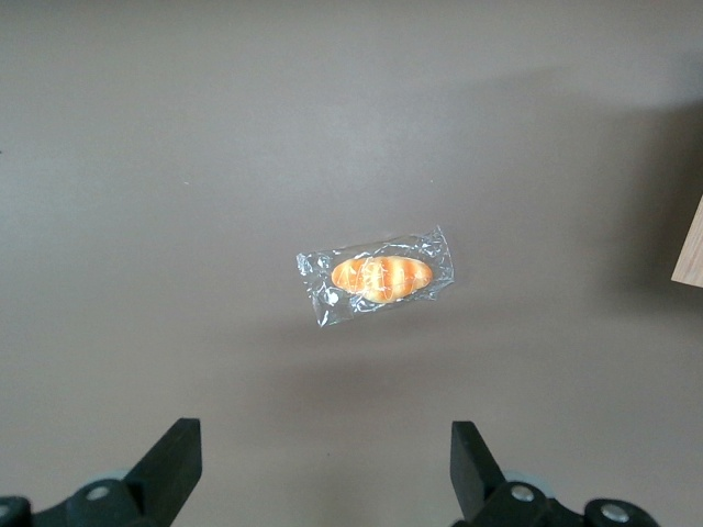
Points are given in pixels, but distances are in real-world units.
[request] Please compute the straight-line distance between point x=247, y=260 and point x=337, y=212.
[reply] 140 millimeters
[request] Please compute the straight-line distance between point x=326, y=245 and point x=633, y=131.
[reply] 428 millimeters
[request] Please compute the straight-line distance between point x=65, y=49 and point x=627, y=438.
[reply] 935 millimeters
